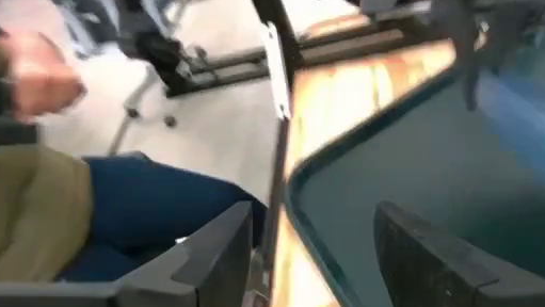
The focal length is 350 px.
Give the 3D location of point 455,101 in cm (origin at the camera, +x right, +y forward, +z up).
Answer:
(26.0, 48.2, 7.3)

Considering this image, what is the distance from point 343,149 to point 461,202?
167 mm

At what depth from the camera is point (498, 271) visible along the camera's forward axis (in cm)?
6.2

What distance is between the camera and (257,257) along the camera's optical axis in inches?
17.66

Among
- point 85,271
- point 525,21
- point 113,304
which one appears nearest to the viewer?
point 113,304

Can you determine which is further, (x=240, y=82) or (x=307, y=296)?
(x=240, y=82)

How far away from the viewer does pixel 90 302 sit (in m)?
0.034

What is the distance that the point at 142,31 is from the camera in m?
0.650

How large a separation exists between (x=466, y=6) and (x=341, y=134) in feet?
0.878

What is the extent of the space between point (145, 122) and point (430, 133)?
2.050 metres

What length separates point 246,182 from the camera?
1.618 meters

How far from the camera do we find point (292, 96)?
2.007ft

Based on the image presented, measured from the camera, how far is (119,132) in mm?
2260

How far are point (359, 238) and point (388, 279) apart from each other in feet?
1.113

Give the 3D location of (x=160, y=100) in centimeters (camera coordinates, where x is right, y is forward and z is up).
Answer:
(-74.2, 231.8, 35.0)

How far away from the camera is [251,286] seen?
426 mm

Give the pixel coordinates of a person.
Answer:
(33, 177)

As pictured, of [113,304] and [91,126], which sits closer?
[113,304]
